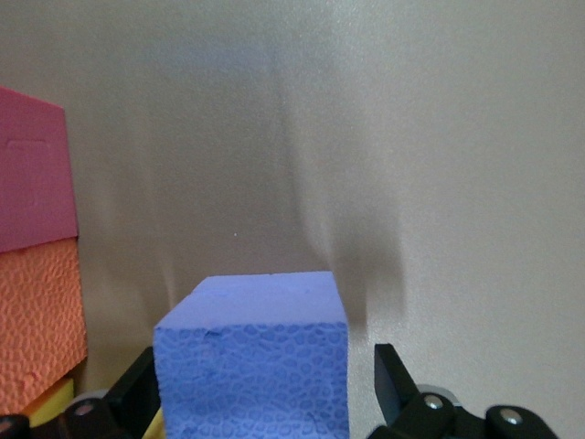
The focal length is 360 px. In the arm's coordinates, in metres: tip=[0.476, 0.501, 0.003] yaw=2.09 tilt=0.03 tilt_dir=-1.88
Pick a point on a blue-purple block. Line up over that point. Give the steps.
Blue-purple block: at (250, 351)
Where the gripper would land: (271, 349)
Offset right in the picture: about -0.001 m
Offset up in the picture: about 0.026 m
Picture right, in the arm's axes = (cos(yaw), sin(yaw)) = (cos(2.09), sin(2.09)) = (-0.496, 0.868)
Picture up, in the arm's axes = (-sin(yaw), cos(yaw)) = (-0.868, -0.496)
Move = offset right * picture right + offset up * picture up = -0.001 * (-0.496, 0.868) + 0.026 * (-0.868, -0.496) = (-0.022, -0.014) m
Goal = tip + move = (0.476, 0.501) + (-0.022, -0.014) = (0.454, 0.487) m
Length of the move = sqrt((-0.022)^2 + (-0.014)^2) = 0.026 m
Lined up to begin with (within 0.02 m)? 0.026 >= 0.02, so no
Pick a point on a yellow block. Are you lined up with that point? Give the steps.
Yellow block: at (51, 402)
Where the gripper would land: (271, 349)
Offset right in the picture: about -0.096 m
Offset up in the picture: about -0.018 m
Picture right, in the arm's axes = (cos(yaw), sin(yaw)) = (cos(2.09), sin(2.09)) = (-0.496, 0.868)
Picture up, in the arm's axes = (-sin(yaw), cos(yaw)) = (-0.868, -0.496)
Move = offset right * picture right + offset up * picture up = -0.096 * (-0.496, 0.868) + (-0.018) * (-0.868, -0.496) = (0.063, -0.074) m
Goal = tip + move = (0.476, 0.501) + (0.063, -0.074) = (0.539, 0.427) m
Length of the move = sqrt(0.063^2 + (-0.074)^2) = 0.097 m
Lined up (within 0.02 m)? 0.097 >= 0.02, so no
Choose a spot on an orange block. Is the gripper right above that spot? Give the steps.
Orange block: at (43, 345)
Where the gripper would land: (271, 349)
Offset right in the picture: about -0.092 m
Offset up in the picture: about 0.011 m
Picture right, in the arm's axes = (cos(yaw), sin(yaw)) = (cos(2.09), sin(2.09)) = (-0.496, 0.868)
Picture up, in the arm's axes = (-sin(yaw), cos(yaw)) = (-0.868, -0.496)
Move = offset right * picture right + offset up * picture up = -0.092 * (-0.496, 0.868) + 0.011 * (-0.868, -0.496) = (0.036, -0.085) m
Goal = tip + move = (0.476, 0.501) + (0.036, -0.085) = (0.512, 0.416) m
Length of the move = sqrt(0.036^2 + (-0.085)^2) = 0.092 m
Lined up (within 0.02 m)? 0.092 >= 0.02, so no
